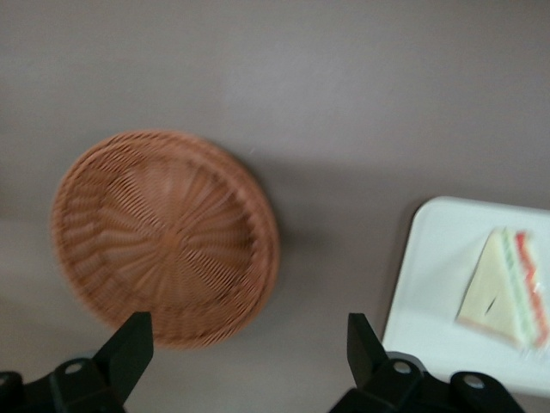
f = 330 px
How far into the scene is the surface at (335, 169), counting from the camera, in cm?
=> Estimated at 43.4 cm.
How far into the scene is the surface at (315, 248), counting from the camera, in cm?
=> Estimated at 46.4 cm.
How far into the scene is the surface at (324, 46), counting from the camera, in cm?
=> Estimated at 39.8 cm.
